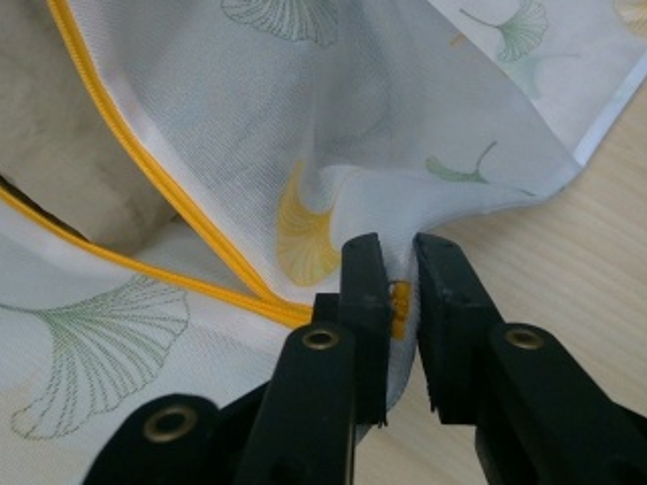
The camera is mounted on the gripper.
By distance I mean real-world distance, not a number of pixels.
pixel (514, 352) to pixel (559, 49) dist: 30.3 centimetres.
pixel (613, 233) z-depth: 25.8 centimetres.
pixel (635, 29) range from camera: 29.7 centimetres.
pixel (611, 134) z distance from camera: 27.5 centimetres.
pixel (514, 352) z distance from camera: 6.5 centimetres.
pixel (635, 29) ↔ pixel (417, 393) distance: 29.9 centimetres.
